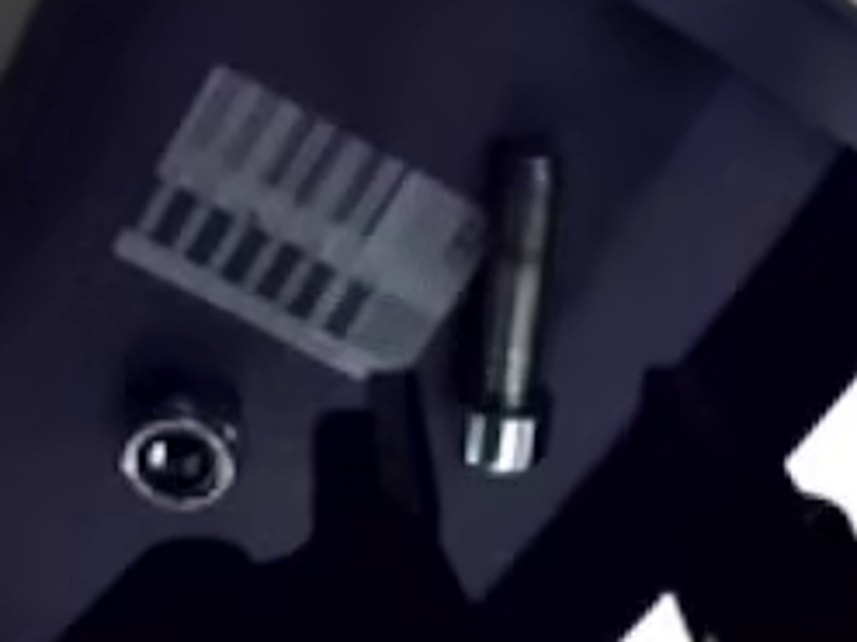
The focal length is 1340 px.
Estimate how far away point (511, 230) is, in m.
0.191
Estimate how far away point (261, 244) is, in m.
0.203
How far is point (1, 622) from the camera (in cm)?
24.6
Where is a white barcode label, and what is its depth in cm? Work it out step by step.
Location: (293, 223)
Opposite edges: (164, 156), (447, 312)
Apparent span = √((447 - 164)² + (312 - 156)²) = 323 px
Actual span ≈ 5.0 cm
Distance from the camera = focal length × actual span / apparent span = 1340 × 5.0 / 323 = 20.7 cm
